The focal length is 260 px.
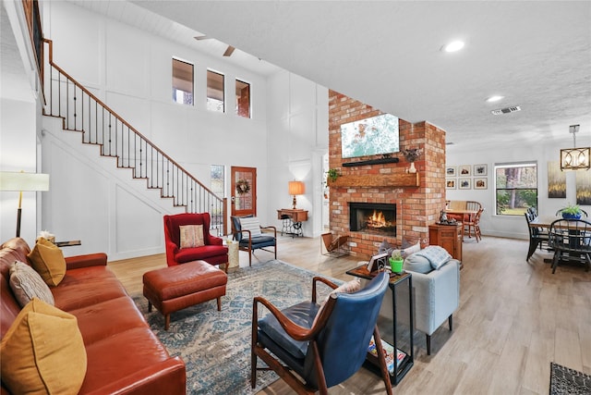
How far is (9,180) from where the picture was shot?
7.64 feet

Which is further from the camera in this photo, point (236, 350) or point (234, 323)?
point (234, 323)

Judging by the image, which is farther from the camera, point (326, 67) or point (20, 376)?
point (326, 67)

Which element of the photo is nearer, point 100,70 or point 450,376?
point 450,376

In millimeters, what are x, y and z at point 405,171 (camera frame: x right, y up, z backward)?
(1921, 450, -4574)

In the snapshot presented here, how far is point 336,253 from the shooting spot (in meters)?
5.50

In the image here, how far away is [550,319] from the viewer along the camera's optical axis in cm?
276

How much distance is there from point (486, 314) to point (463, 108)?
2.79 metres

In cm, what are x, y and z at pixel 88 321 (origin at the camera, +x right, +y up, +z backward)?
(-145, -86, -183)

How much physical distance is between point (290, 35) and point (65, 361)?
2302mm

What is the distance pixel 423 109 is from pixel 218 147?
5.67m

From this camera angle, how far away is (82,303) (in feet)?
7.02

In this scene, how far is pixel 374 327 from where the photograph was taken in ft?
5.39

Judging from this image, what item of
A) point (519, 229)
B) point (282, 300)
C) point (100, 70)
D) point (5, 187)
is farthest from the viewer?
point (519, 229)

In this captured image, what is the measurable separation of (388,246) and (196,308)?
2.28 metres

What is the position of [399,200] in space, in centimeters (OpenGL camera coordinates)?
(188, -5, -476)

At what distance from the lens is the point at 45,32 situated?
17.2 ft

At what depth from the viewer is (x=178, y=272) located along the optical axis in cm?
286

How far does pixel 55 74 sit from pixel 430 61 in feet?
22.5

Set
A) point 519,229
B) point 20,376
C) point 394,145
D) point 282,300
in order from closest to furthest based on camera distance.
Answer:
point 20,376 < point 282,300 < point 394,145 < point 519,229

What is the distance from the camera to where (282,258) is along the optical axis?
203 inches

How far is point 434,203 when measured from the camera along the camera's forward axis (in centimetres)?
470

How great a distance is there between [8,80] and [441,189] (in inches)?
241
